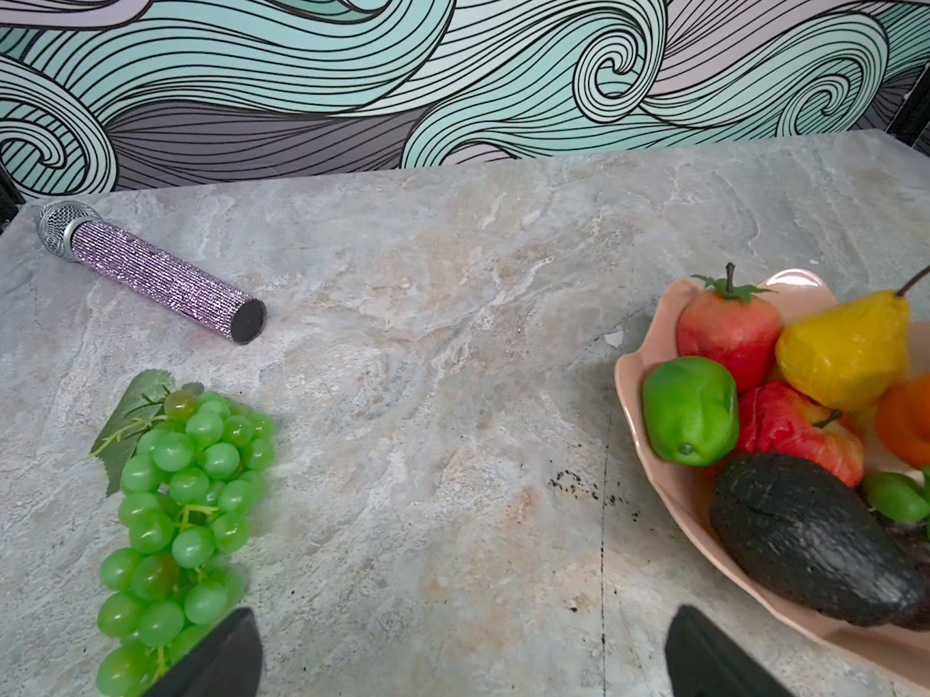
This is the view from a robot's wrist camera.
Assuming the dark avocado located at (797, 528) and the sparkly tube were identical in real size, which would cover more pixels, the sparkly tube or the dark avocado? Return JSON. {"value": "the dark avocado"}
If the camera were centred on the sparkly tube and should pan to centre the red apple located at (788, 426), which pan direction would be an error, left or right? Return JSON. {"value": "left"}
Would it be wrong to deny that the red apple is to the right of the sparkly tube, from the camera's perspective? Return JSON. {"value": "yes"}
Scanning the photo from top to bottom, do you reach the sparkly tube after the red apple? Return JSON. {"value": "no"}
